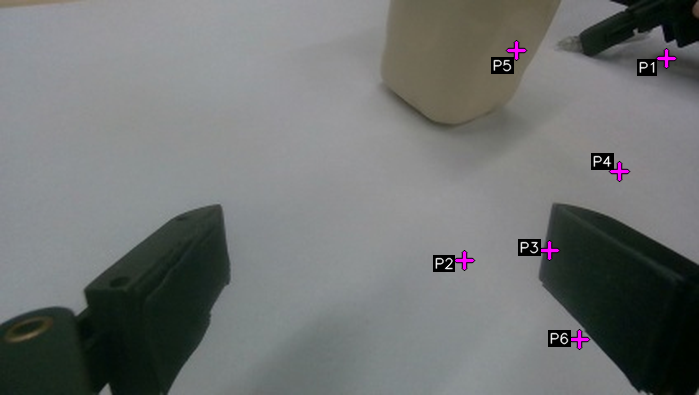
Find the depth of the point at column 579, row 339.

6.0 inches

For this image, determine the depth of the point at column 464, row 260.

6.9 inches

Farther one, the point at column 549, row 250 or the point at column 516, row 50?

The point at column 516, row 50

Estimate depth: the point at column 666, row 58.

14.6 inches

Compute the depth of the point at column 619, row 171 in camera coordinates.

9.2 inches

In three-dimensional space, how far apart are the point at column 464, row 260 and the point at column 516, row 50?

5.4 inches

